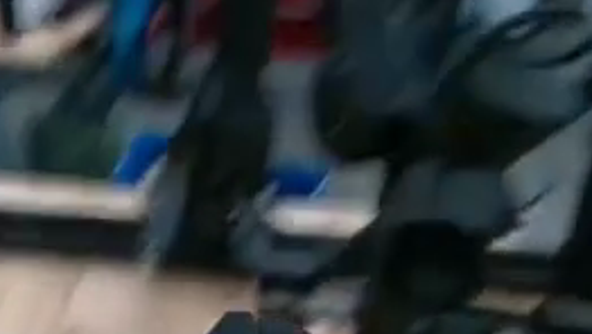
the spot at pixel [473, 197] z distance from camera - 37.3 cm
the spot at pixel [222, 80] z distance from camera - 62.5 cm
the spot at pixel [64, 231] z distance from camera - 70.2 cm
